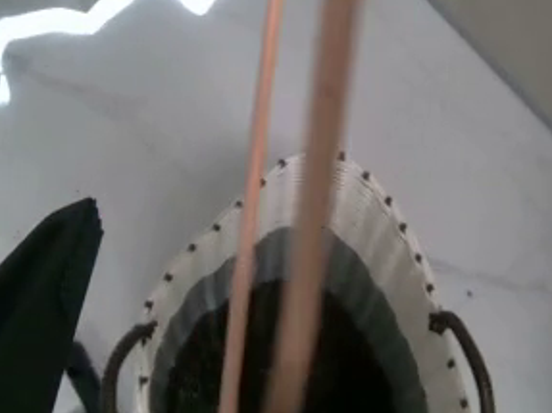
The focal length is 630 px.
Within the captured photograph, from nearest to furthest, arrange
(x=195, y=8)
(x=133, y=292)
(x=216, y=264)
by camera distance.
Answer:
(x=216, y=264) < (x=133, y=292) < (x=195, y=8)

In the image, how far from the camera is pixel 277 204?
0.704 metres

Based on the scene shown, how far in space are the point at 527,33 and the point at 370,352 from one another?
0.694 m

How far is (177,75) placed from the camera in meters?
1.176

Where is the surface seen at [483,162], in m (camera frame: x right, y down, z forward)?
(0.393, -0.083, 1.179)

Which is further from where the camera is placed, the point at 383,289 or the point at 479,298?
the point at 479,298

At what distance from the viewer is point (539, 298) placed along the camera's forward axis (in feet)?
3.641

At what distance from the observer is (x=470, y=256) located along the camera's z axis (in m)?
1.117

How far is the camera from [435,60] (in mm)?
1237

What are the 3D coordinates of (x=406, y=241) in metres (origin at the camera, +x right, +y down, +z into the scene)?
(0.130, 0.035, 0.619)

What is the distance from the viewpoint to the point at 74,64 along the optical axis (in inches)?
45.28

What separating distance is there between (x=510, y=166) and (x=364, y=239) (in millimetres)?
590

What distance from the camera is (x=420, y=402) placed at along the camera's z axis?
0.679m

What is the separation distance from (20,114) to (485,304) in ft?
2.922

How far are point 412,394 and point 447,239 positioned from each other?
0.473m

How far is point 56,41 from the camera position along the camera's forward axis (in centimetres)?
115.5

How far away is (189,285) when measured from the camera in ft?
2.091

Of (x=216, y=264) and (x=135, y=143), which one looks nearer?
(x=216, y=264)

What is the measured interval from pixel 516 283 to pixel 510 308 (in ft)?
0.158

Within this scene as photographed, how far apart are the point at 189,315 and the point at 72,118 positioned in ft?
1.658

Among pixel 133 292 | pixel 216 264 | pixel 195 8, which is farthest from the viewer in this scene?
pixel 195 8

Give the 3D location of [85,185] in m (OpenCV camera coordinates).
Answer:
(-0.331, -0.035, 1.081)
